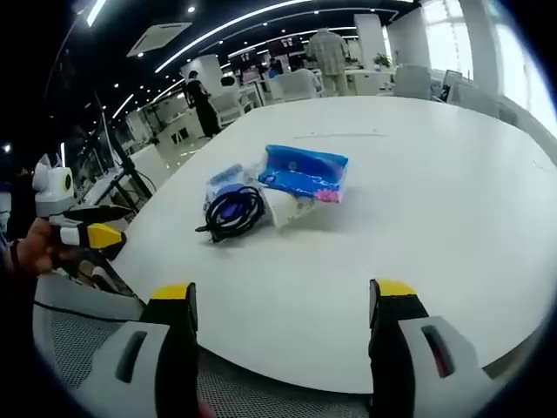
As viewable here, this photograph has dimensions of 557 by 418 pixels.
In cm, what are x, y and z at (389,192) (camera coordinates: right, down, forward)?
(19.1, -2.3, 28.6)

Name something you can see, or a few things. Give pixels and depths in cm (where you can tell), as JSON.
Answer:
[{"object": "table", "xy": [418, 174], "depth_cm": 29.9}, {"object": "tissue pack", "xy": [305, 171], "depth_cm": 27.6}, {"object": "bag", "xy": [224, 183], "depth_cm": 42.3}, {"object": "cable", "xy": [233, 212]}]

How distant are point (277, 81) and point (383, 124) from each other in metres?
2.092

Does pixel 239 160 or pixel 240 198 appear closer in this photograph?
pixel 240 198

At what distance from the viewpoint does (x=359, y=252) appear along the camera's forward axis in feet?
0.739

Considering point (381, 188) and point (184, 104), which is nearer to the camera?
point (381, 188)

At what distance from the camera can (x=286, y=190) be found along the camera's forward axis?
267mm

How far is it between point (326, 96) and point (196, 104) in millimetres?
2369

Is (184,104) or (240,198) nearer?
(240,198)

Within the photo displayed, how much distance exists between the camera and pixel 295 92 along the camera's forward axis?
6.762 feet

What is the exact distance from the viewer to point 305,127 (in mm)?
603

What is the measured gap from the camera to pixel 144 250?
34.0 cm

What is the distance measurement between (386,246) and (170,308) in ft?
0.816

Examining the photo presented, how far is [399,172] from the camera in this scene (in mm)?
318

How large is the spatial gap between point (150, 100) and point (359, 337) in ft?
22.207

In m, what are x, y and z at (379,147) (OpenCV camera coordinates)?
(0.249, -0.148, 0.403)

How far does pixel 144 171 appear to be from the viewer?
150.4 centimetres

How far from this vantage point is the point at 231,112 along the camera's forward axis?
2.534 m
